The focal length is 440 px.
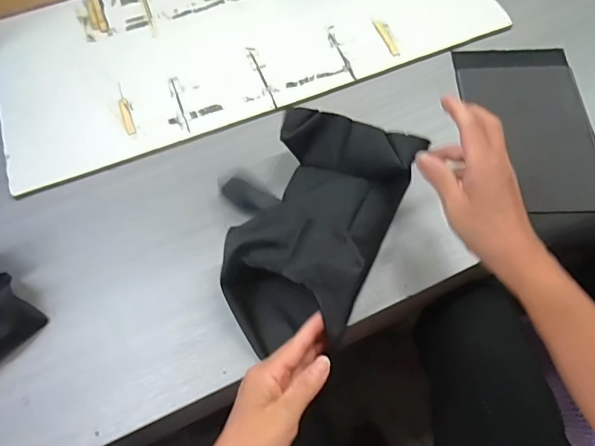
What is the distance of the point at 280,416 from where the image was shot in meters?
0.331

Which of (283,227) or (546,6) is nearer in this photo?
(283,227)

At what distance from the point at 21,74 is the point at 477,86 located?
1.986 ft

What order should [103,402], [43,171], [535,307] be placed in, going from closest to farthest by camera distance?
[535,307] → [103,402] → [43,171]

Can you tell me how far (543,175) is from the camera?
1.770ft

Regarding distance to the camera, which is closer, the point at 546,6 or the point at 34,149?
the point at 34,149

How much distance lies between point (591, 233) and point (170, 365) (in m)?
0.493

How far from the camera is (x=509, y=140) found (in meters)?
0.567

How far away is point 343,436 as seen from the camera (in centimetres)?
97.8

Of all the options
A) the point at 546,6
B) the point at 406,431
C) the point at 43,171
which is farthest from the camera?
the point at 406,431

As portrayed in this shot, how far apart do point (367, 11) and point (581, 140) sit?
13.19 inches

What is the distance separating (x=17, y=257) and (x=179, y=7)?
0.415 meters

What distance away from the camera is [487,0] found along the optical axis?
63.1cm

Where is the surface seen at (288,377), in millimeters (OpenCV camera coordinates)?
(-8, 133, 366)

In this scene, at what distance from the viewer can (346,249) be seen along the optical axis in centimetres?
41.3

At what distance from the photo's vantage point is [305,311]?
0.449 metres

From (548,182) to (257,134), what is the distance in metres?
0.361

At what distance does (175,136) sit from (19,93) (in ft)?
0.718

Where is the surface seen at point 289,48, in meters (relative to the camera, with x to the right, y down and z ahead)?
(-0.010, -0.238, 0.615)

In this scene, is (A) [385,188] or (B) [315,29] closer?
(A) [385,188]

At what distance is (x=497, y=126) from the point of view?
380 mm

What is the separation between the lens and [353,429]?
101.3cm

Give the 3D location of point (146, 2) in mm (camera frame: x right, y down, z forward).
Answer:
(-219, -320, 663)
